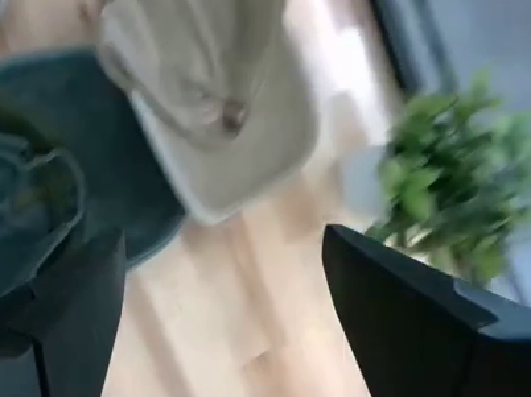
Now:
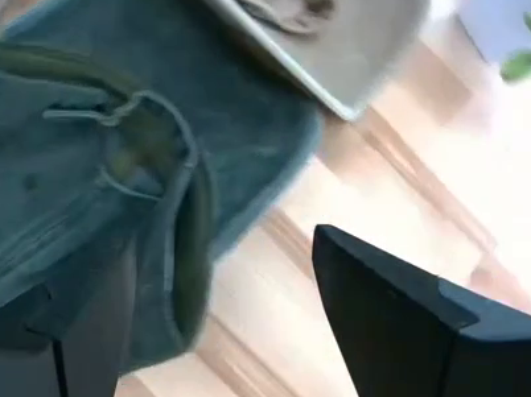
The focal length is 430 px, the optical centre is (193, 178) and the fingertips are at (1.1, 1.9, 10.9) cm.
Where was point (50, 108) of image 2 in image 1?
out of view
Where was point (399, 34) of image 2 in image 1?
[287, 164]
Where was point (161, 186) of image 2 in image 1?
[50, 225]
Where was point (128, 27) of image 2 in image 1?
[68, 95]
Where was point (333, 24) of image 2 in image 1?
[234, 142]
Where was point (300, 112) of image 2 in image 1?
[176, 207]
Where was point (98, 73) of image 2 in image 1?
[31, 125]
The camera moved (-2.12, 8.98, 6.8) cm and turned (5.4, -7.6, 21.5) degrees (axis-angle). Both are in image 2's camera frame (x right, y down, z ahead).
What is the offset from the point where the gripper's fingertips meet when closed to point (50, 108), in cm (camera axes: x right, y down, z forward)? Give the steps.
Match in image 1: out of view, so can't triangulate
Depth ≈ 23.8 cm
Right of the camera = (x - centre x) × depth / focal length = (50 - 193) × 23.8 / 430 = -7.9 cm
Down from the camera = (y - centre y) × depth / focal length = (108 - 178) × 23.8 / 430 = -3.9 cm
From the fingertips = (right, down, depth) - fingertips = (-7.9, -3.9, 23.8) - (1.1, 1.9, 10.9) = (-9.0, -5.8, 12.9) cm
Between the fingers? no
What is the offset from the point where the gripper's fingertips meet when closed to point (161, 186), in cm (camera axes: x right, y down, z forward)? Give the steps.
Match in image 1: (50, 225)
Lens distortion: small
Corrected for the turn = (50, 225) rotated by (-5.4, 7.6, -21.5) degrees = (142, 302)
Shift in y = 302 - 186 = 116 px
Pixels from centre = 302 - 178 = 124 px
Depth = (focal length × move down - pixels from centre × move ahead) / shift = (430 × 8.98 - 124 × 6.8) / 116 = (3861.4 - 843.2) / 116 = 3018.2 / 116 = 26.0 cm
Right of the camera = (x - centre x) × depth / focal length = (161 - 193) × 26.0 / 430 = -1.9 cm
Down from the camera = (y - centre y) × depth / focal length = (186 - 178) × 26.0 / 430 = 0.5 cm
From the fingertips = (right, down, depth) - fingertips = (-1.9, 0.5, 26.0) - (1.1, 1.9, 10.9) = (-3.0, -1.4, 15.1) cm
Between the fingers? no
